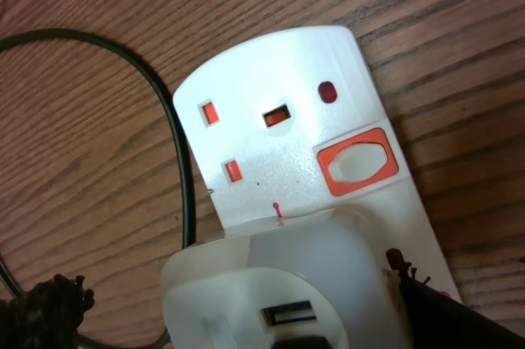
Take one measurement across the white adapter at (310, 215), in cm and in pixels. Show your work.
Real size ≈ 8.4 cm
Opposite edges: (310, 330), (312, 26)
Size in pixels = sqrt((312 - 310)^2 + (330 - 26)^2) = 304 px
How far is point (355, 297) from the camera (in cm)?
7.1
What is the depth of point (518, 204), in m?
0.103
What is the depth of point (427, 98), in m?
0.108
